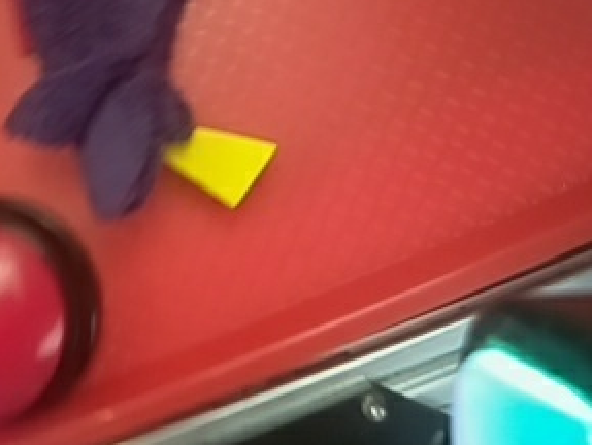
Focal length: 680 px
<question>Identify the one closer to the camera: the point at (543, 124) or the point at (25, 312).
Options: the point at (543, 124) | the point at (25, 312)</question>
<answer>the point at (25, 312)</answer>
<question>What distance separates the point at (543, 124) from the point at (145, 380)?
Options: 18.7cm | 30.8cm</question>
<answer>18.7cm</answer>
<question>How far is the point at (145, 380) from me, looking through this camera?
Options: 65.3cm | 25.9cm | 103.6cm | 41.2cm</question>
<answer>25.9cm</answer>
<question>Can you tell how far the point at (221, 301) is from the camera?
Options: 46.2cm | 8.9cm | 15.3cm | 26.6cm</question>
<answer>26.6cm</answer>
